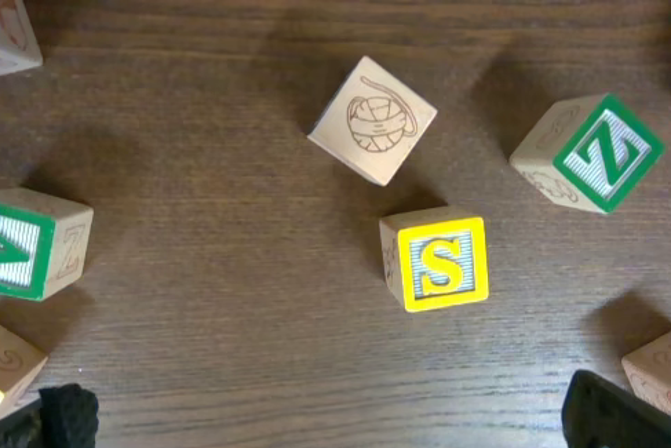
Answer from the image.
Teleop here, how wide is the block located at 375,121 so I can set the jaws? Answer: Something like 3.0 cm.
How far off is the block located at 375,121 from whoever took this picture? Answer: It's roughly 14.5 cm from the lens.
